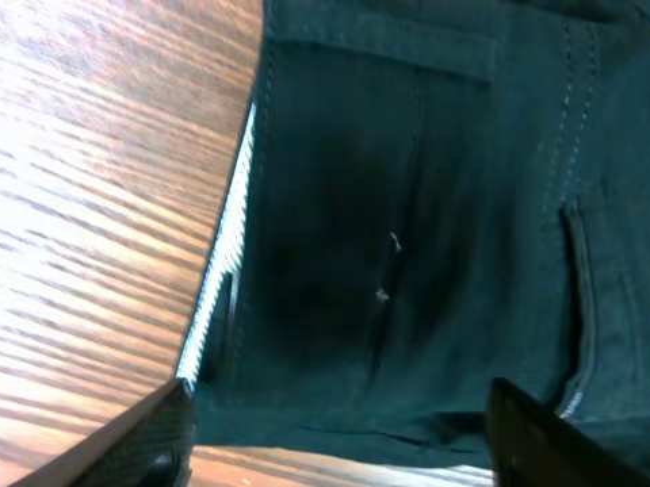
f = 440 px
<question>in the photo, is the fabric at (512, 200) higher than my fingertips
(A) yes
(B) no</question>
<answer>A</answer>
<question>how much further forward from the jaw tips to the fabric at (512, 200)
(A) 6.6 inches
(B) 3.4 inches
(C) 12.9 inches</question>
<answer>B</answer>
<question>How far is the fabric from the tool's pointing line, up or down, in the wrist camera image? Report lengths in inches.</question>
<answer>up 0.5 inches</answer>
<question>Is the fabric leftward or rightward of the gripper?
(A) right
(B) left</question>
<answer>A</answer>
